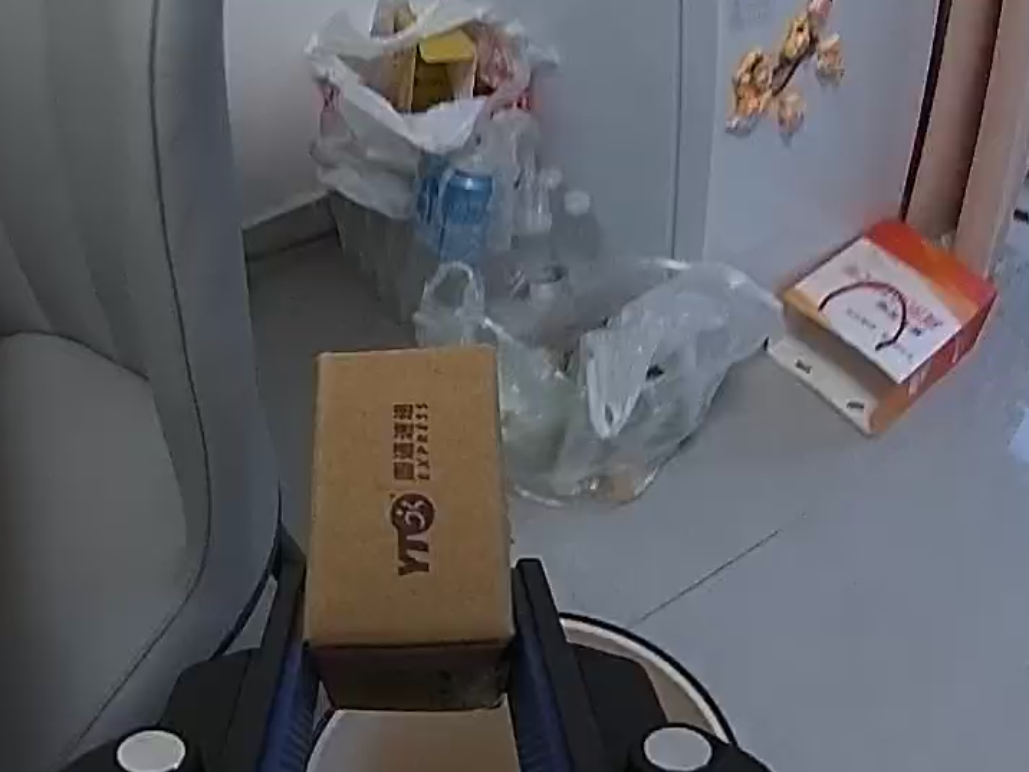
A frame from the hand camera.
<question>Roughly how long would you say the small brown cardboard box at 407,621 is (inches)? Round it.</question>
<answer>2 in</answer>
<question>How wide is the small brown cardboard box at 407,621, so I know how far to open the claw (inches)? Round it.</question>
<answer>1 in</answer>
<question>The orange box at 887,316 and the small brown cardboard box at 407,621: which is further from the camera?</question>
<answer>the orange box</answer>
